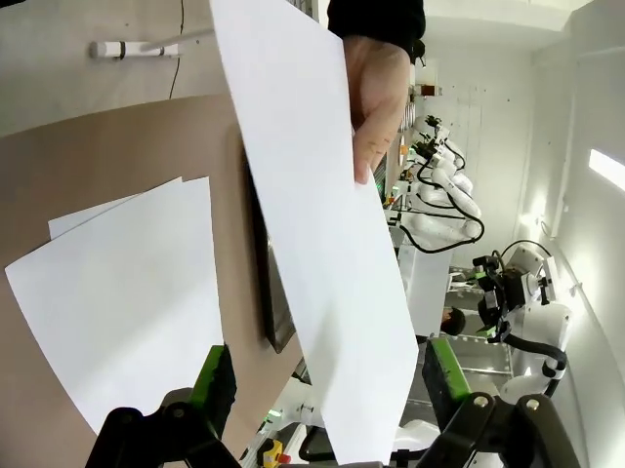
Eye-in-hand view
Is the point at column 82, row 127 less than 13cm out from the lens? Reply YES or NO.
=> NO
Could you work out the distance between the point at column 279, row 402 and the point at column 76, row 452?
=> approx. 71.2cm
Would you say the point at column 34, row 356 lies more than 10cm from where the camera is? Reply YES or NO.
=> YES
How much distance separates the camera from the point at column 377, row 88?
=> approx. 25.3cm
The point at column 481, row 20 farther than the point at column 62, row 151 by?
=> approx. 251.3cm
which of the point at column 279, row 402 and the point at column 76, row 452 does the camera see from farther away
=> the point at column 279, row 402
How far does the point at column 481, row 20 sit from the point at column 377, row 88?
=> approx. 358.5cm
